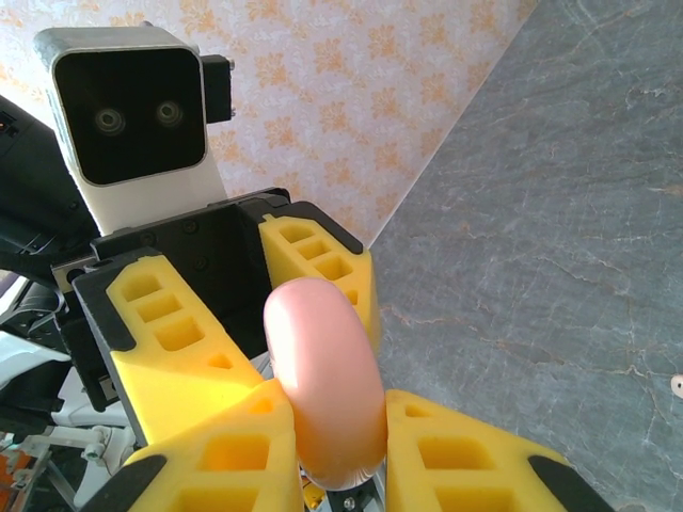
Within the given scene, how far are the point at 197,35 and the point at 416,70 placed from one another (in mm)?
357

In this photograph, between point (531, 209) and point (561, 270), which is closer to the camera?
point (561, 270)

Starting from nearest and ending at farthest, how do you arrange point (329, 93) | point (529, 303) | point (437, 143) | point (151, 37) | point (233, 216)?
1. point (151, 37)
2. point (233, 216)
3. point (529, 303)
4. point (329, 93)
5. point (437, 143)

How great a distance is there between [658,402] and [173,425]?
349 millimetres

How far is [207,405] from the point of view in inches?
3.86

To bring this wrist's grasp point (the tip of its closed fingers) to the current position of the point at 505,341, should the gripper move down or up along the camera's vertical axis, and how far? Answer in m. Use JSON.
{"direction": "down", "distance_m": 0.057}

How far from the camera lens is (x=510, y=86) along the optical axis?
614mm

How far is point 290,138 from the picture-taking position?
700mm

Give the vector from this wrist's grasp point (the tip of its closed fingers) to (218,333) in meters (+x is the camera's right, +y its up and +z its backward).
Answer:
(-0.033, 0.014, -0.014)

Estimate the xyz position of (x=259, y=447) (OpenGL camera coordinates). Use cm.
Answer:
(-1.5, -3.3, -7.0)

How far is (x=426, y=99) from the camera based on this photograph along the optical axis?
74.3 centimetres

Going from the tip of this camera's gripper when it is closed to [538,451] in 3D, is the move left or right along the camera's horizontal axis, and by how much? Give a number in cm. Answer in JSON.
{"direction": "right", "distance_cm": 3.0}

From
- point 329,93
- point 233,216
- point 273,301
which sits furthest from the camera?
point 329,93

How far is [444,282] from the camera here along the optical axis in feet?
1.782

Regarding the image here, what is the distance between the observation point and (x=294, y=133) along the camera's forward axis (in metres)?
0.699

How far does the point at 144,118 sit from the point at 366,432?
114 millimetres

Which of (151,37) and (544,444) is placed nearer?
(151,37)

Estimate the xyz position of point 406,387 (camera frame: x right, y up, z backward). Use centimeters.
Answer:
(7.4, -16.7, -51.4)

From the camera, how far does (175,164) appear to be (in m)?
0.147

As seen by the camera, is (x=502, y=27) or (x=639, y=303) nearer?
(x=639, y=303)

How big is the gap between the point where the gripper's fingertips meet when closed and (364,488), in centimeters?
46.3

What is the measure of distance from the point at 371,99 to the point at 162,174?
625mm

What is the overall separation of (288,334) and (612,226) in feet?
1.342

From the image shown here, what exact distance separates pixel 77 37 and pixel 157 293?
7.6cm

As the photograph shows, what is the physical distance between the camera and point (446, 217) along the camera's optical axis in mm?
601

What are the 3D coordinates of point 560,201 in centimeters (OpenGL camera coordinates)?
(23.5, 5.6, -45.4)

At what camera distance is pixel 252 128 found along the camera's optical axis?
0.675 meters
